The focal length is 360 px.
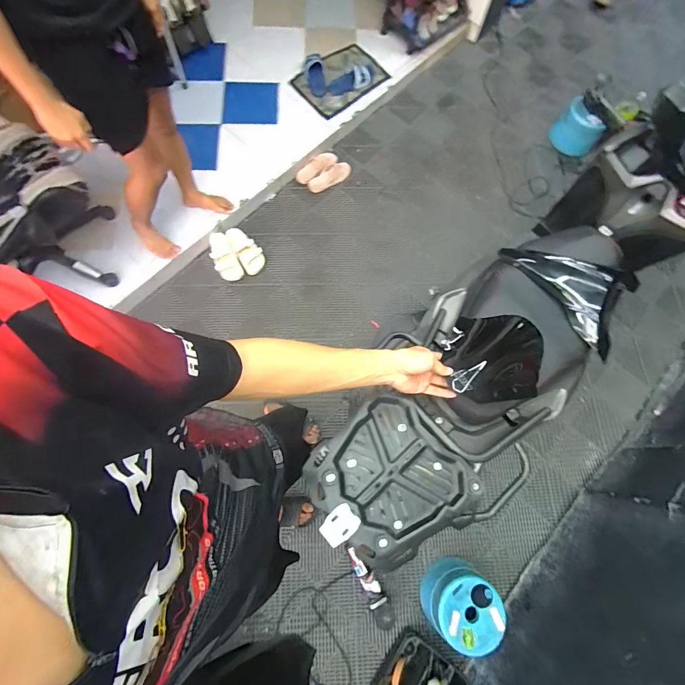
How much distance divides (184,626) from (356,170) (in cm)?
193.7

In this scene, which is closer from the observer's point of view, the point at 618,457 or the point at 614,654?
the point at 614,654

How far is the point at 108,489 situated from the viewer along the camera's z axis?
240 millimetres

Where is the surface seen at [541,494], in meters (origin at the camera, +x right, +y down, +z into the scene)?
(0.817, 0.624, 1.468)

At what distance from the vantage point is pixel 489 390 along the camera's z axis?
2.124 feet

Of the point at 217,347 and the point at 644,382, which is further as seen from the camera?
the point at 644,382

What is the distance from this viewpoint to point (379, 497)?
24.45 inches

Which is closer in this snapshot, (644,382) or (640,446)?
(640,446)

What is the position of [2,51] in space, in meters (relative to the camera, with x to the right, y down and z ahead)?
(-0.778, -0.667, 0.820)

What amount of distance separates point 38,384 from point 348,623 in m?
1.518

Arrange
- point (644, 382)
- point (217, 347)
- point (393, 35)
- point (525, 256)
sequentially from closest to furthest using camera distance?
point (217, 347), point (525, 256), point (644, 382), point (393, 35)

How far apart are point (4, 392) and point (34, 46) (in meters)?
1.126

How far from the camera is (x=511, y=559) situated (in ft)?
4.613

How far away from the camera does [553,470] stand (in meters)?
1.516

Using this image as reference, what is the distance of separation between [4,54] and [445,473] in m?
1.330

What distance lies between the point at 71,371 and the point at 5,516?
92 mm

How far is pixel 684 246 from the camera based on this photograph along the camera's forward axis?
3.656ft

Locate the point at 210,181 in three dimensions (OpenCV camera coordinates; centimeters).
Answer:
(-73.9, -90.4, 201.0)

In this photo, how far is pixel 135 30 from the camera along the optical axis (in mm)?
949

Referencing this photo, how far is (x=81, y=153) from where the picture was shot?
5.182ft

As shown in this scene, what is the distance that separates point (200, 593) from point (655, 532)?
133.8 cm

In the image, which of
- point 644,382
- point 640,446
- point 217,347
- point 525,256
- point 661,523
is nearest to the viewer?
point 217,347

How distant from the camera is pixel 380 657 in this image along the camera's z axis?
1.282 m
